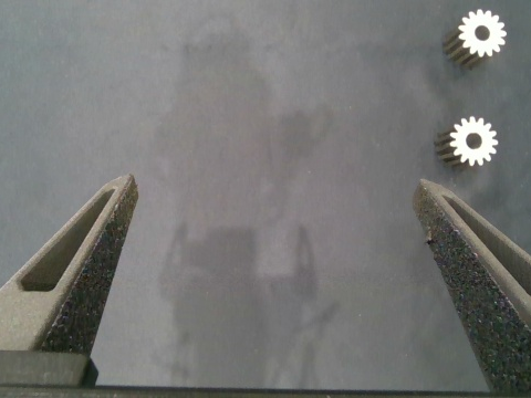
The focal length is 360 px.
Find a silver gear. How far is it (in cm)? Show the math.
Location: (465, 145)
Edges: (466, 119), (466, 163)
Size in the image = 163 - 119 = 44 px
Actual size ≈ 3.7 cm
Depth = focal length * actual size / size in the image = 360 * 3.7 / 44 = 30.3 cm
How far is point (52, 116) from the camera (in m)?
0.313
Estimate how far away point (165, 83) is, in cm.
32.0
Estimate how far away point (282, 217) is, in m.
0.318
